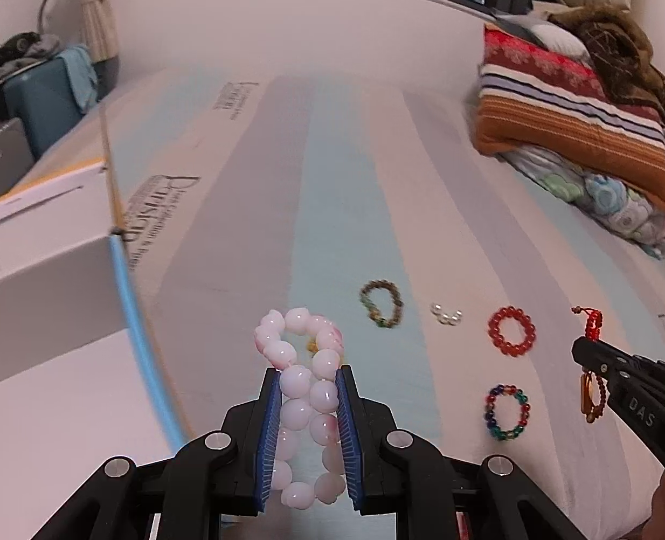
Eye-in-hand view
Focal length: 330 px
- the depth at point (480,57)?
[a] 99.2 cm
[b] 51.9 cm
- a
- the depth at point (272,25)?
[a] 49.8 cm
[b] 91.3 cm
- b
- the depth at point (535,234)?
[a] 58.6 cm
[b] 14.7 cm
[c] 29.3 cm
- a
- the depth at point (454,313)?
[a] 38.3 cm
[b] 20.9 cm
[c] 70.3 cm
- a
- the depth at point (342,161)?
[a] 111.9 cm
[b] 65.0 cm
- b
- the depth at point (346,83)?
[a] 103.1 cm
[b] 208.7 cm
- a
- Work out how far point (227,346) is from the camera's viewpoint.
[a] 105.2 cm
[b] 30.8 cm
[c] 56.9 cm
- b
- Roughly how far is point (346,83) from point (342,161) in the actual scene?
[a] 57.9 cm
[b] 123.7 cm
- a
